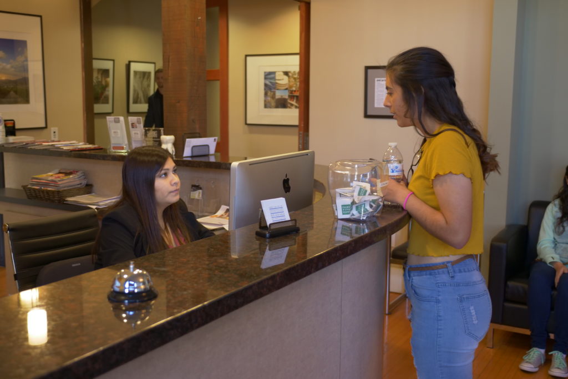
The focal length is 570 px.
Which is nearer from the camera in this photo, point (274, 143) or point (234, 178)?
point (234, 178)

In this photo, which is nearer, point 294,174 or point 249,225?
point 249,225

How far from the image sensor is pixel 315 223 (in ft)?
6.30

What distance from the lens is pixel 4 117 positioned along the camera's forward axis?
5812mm

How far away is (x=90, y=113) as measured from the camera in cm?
665

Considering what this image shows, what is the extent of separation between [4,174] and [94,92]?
7.73 ft

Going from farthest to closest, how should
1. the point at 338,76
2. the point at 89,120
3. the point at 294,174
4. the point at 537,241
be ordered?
1. the point at 89,120
2. the point at 338,76
3. the point at 537,241
4. the point at 294,174

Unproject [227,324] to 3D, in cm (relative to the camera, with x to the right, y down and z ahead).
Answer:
(-13, 31, 133)

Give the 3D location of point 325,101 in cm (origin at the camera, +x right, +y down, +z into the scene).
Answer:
(39, -84, 545)

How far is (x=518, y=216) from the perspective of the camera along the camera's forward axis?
15.2 feet

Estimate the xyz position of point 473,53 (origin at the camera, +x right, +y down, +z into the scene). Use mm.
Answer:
(1526, -1092, 4617)

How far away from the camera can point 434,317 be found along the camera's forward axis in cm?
181

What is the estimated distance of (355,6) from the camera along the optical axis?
17.0 feet

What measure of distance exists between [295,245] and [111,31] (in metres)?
6.57

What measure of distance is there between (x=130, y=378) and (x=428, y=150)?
3.66ft

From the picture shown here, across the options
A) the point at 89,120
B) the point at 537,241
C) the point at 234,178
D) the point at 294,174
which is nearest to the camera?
the point at 234,178

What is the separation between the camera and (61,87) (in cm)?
633

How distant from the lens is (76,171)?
14.8 feet

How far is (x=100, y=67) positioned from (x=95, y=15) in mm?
644

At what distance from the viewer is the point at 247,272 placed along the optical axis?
1338mm

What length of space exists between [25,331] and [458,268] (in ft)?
4.24

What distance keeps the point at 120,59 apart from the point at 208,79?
1.21 metres

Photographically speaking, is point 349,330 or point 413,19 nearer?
point 349,330
